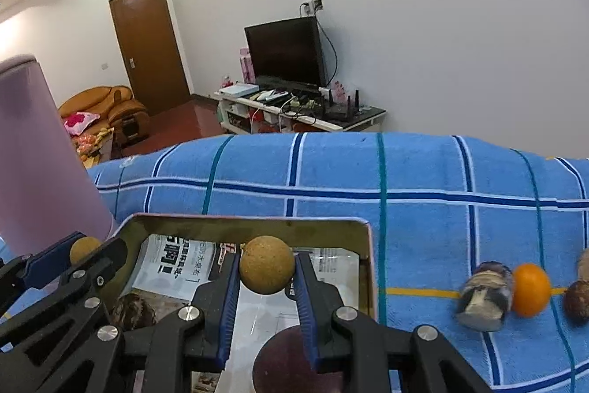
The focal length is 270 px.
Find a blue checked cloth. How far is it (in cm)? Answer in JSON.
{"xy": [445, 205], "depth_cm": 18.4}
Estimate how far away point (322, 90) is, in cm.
145.8
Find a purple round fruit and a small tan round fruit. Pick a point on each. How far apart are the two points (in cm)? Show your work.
Purple round fruit: pixel (286, 384), depth ≈ 9.6 cm
Small tan round fruit: pixel (266, 265), depth ≈ 10.7 cm
Difference in the image plane ≈ 5.5 cm
Depth difference = 10.7 - 9.6 = 1.1 cm
Total distance = sqrt(difference in the image plane^2 + depth difference^2) = sqrt(5.5^2 + 1.1^2) = 5.6 cm
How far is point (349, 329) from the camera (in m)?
0.069
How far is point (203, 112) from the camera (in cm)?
353.9
